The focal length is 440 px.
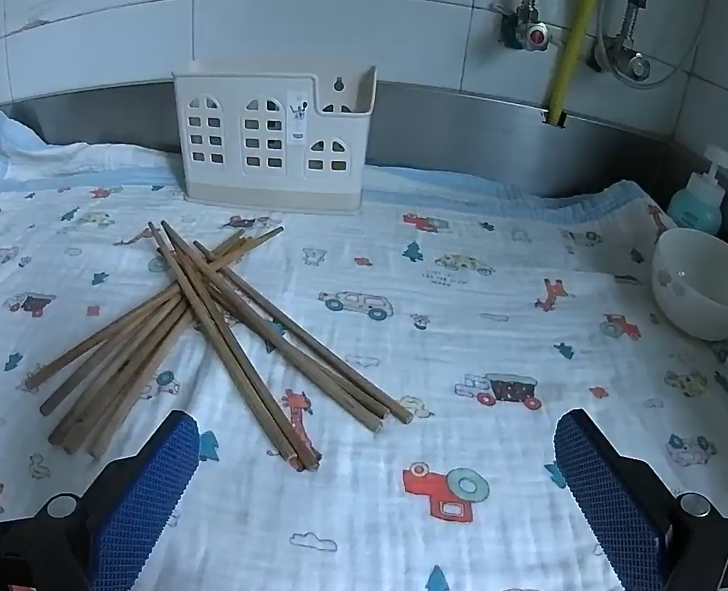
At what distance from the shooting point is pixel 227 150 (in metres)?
0.40

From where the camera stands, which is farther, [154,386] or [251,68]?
[251,68]

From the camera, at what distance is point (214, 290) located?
308 millimetres

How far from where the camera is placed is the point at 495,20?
1.390 feet

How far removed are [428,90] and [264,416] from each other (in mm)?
402

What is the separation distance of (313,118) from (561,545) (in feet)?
1.23

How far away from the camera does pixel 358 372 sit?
0.910ft

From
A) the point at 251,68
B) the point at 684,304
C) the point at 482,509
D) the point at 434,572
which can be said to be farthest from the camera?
the point at 251,68

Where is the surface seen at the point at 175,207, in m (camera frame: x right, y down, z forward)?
(-0.199, -0.092, 0.427)

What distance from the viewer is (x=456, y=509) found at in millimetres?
205

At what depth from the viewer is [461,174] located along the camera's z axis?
20.45 inches

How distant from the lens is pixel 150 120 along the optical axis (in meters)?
0.48

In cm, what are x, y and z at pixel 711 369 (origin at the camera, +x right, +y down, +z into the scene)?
(30.2, 6.6, 29.1)

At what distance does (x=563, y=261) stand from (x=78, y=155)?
60.2cm

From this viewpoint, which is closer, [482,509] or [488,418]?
[482,509]

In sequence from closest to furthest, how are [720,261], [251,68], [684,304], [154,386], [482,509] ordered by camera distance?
1. [482,509]
2. [154,386]
3. [684,304]
4. [720,261]
5. [251,68]

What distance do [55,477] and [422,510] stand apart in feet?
0.68

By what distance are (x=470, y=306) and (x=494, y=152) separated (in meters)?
0.26

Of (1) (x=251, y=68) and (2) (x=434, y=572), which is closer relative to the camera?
(2) (x=434, y=572)

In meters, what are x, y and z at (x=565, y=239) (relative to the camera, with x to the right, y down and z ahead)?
(0.218, -0.061, 0.438)

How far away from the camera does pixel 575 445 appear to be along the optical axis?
3.65 inches

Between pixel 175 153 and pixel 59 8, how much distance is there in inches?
11.55

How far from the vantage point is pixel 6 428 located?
0.20 m
